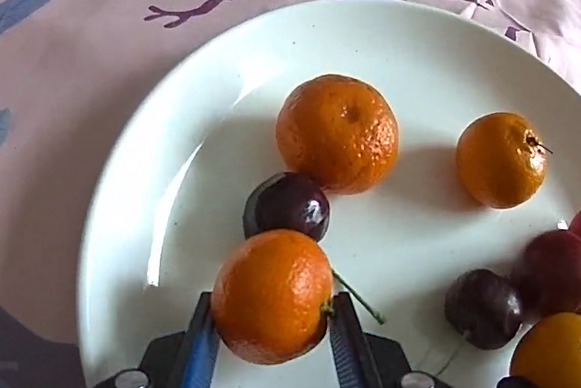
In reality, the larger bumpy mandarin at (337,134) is 5 centimetres wide.
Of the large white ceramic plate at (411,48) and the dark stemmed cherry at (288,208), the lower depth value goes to the dark stemmed cherry.
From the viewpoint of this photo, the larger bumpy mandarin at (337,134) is 14 centimetres away.
